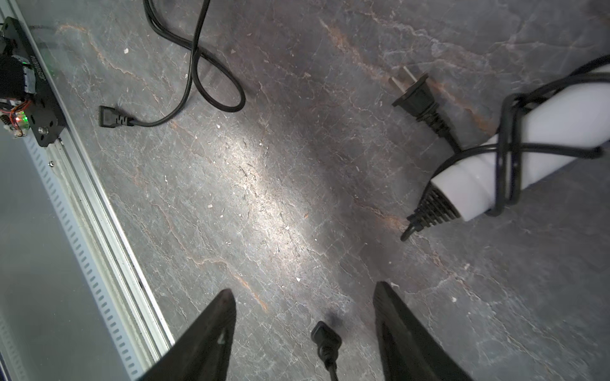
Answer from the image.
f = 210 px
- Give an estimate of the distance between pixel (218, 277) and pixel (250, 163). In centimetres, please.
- 14.0 centimetres
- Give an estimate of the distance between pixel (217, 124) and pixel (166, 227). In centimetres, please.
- 15.0 centimetres
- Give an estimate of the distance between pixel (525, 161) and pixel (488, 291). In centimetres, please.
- 11.1 centimetres
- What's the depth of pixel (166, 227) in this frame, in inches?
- 11.2 inches
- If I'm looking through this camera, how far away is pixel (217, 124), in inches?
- 9.6 inches
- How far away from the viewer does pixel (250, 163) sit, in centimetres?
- 23.5 centimetres
